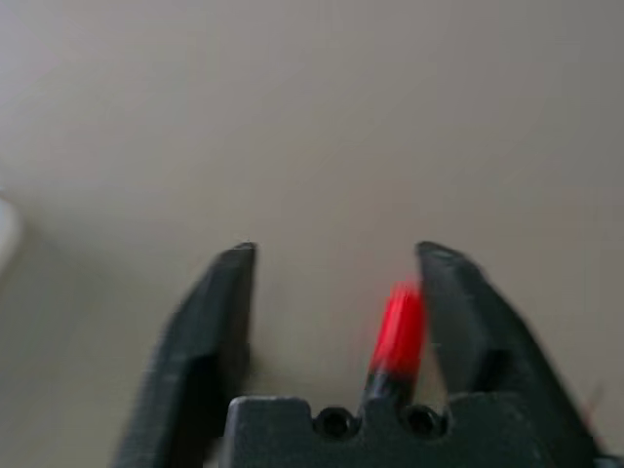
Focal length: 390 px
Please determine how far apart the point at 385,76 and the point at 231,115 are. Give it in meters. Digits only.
0.08
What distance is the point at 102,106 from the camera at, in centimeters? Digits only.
20
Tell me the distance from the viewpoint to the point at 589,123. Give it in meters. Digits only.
0.18
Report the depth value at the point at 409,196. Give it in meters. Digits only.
0.18
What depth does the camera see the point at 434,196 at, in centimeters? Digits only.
18
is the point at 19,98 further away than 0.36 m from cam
No
